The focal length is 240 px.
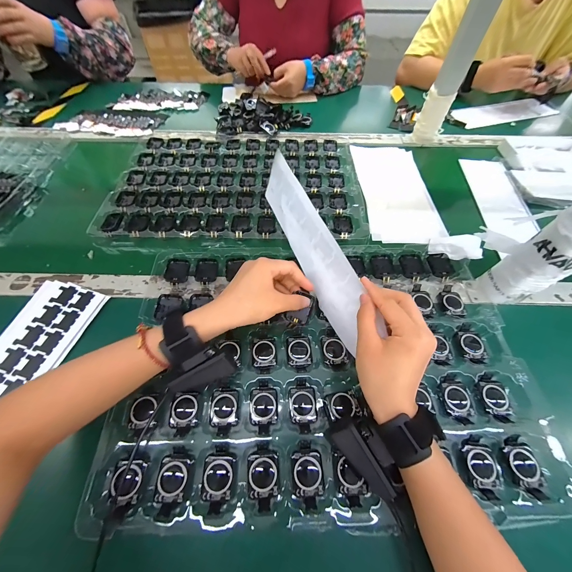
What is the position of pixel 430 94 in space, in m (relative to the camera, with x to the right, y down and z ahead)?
(0.312, -0.414, 0.522)

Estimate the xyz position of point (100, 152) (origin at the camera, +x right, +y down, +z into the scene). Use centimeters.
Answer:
(-62.7, -45.3, 82.0)

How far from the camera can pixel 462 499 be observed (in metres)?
0.202

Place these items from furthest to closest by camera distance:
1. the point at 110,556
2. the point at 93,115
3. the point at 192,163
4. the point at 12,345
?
the point at 93,115 > the point at 192,163 > the point at 12,345 > the point at 110,556

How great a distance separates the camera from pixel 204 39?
2.307 ft

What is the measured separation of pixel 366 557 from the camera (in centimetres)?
22.8

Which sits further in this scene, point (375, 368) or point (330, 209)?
point (330, 209)

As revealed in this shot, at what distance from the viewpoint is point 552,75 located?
2.022ft

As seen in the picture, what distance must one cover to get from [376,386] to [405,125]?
70.0cm

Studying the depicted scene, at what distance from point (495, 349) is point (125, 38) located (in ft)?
4.056

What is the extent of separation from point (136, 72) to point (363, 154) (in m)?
2.145

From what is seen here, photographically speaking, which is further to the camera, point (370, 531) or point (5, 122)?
point (5, 122)

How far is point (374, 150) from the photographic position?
0.579 meters

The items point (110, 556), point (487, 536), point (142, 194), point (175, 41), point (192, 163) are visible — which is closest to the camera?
point (487, 536)

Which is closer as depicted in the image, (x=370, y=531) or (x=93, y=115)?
(x=370, y=531)

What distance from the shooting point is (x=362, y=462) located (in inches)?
9.15

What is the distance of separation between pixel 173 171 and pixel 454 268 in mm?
564

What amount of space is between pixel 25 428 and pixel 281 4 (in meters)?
0.991

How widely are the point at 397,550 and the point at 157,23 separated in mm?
2564

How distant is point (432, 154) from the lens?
0.757 m

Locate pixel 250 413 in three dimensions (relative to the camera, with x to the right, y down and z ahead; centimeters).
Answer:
(-4.1, 14.8, 28.1)

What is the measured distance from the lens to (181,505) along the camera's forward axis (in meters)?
0.240

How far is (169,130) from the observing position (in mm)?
617
